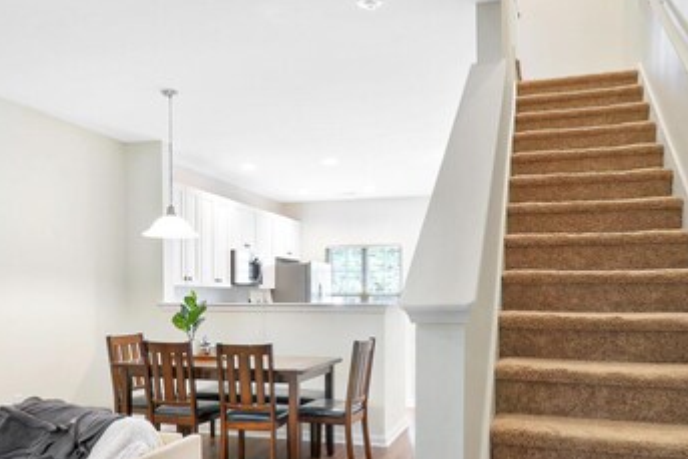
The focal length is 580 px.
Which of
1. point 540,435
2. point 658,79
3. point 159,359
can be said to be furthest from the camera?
point 159,359

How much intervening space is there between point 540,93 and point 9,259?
4.09 meters

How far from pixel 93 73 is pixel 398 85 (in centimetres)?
210

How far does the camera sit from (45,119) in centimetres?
488

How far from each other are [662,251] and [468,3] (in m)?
1.64

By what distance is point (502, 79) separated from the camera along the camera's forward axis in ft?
7.58

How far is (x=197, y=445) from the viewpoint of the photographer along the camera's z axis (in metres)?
2.69

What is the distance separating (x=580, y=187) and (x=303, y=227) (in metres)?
6.28

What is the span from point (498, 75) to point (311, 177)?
5055mm

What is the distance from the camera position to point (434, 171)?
691 cm

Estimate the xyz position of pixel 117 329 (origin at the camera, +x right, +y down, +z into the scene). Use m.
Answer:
(-2.20, 0.99, 5.51)

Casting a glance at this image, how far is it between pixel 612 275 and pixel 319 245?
22.2 ft

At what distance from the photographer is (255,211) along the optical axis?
7.58m

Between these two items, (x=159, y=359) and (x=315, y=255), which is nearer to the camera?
(x=159, y=359)

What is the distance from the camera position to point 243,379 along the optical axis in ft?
12.3

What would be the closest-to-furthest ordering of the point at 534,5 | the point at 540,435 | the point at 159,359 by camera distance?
the point at 540,435 < the point at 159,359 < the point at 534,5

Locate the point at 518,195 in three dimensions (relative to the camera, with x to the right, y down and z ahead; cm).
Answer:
(92, -16, 310)

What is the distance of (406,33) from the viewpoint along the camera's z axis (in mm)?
3568

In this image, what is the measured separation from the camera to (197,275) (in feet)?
20.4

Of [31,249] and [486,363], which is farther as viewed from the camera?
[31,249]

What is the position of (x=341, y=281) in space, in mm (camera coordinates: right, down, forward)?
(-29, 826, 8674)

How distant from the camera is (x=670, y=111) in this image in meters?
3.01

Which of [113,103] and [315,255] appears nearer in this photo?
[113,103]
